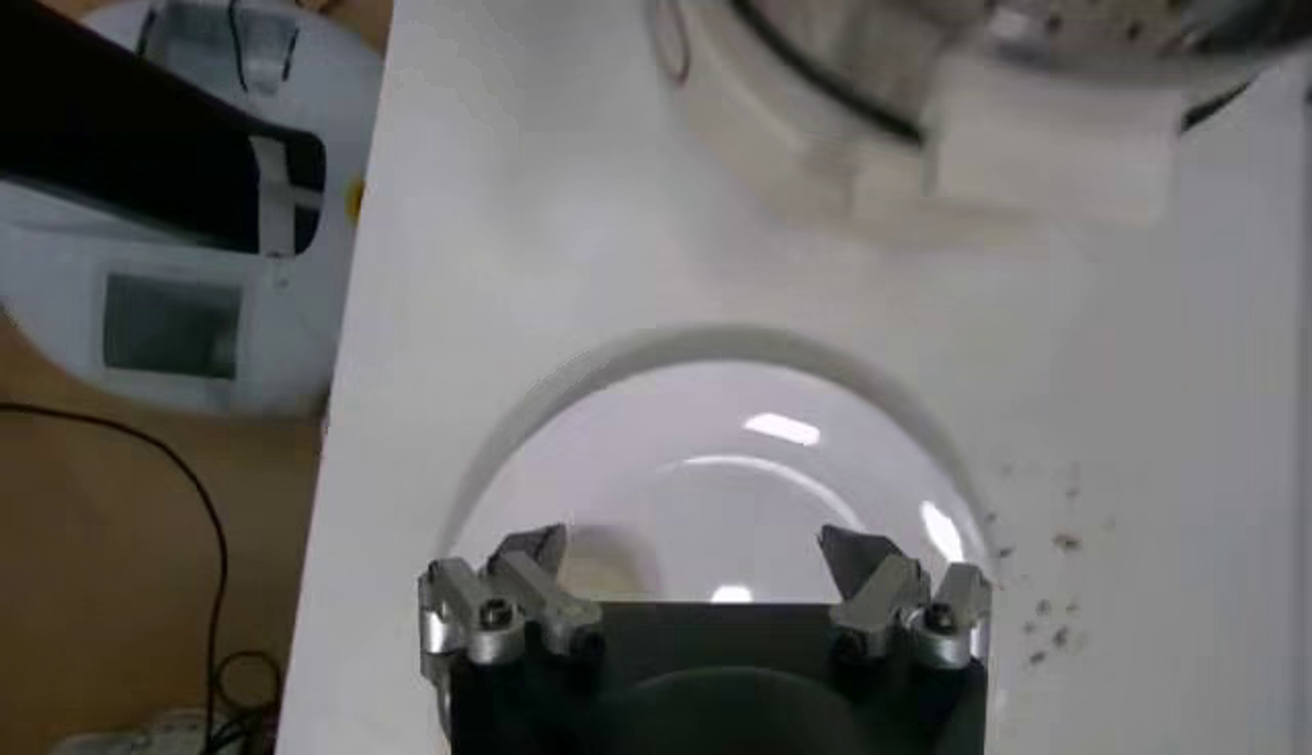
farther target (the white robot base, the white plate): the white robot base
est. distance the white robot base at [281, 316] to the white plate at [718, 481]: 73.8 centimeters
